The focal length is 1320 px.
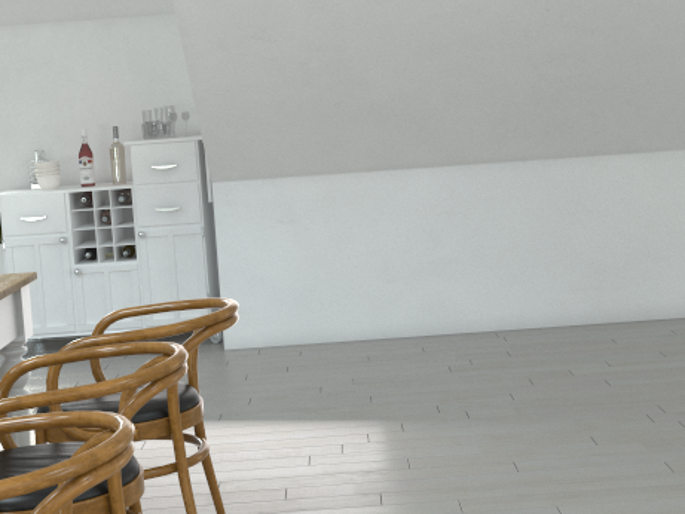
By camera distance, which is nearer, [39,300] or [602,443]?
[602,443]

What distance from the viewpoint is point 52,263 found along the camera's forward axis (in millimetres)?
7303

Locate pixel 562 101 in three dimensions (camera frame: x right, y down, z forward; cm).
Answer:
(111, -78, 660)

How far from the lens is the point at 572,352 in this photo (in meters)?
6.42

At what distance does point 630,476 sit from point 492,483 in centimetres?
45

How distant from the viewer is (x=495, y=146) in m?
6.91

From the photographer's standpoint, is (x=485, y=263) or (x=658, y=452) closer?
(x=658, y=452)

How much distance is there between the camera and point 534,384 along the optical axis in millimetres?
5797

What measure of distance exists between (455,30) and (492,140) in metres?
0.95

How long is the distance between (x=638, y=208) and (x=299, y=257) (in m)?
1.84

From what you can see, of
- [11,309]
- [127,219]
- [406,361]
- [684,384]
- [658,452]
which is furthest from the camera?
[127,219]

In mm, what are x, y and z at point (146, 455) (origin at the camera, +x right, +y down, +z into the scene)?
(-744, 750, 5043)

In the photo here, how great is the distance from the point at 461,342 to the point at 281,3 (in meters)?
2.10

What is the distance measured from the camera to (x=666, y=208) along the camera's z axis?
708cm

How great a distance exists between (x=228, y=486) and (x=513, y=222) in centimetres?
301

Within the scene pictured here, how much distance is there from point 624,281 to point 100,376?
382cm

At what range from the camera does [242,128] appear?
664 cm

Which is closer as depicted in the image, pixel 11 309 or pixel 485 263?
pixel 11 309

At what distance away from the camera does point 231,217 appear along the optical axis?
707 cm

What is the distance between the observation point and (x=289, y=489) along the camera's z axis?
4.46m

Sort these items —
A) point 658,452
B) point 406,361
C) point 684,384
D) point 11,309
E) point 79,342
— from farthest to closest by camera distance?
1. point 406,361
2. point 684,384
3. point 658,452
4. point 11,309
5. point 79,342

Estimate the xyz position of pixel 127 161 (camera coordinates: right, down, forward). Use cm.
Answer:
(-127, -57, 775)

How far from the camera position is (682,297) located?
7139 mm
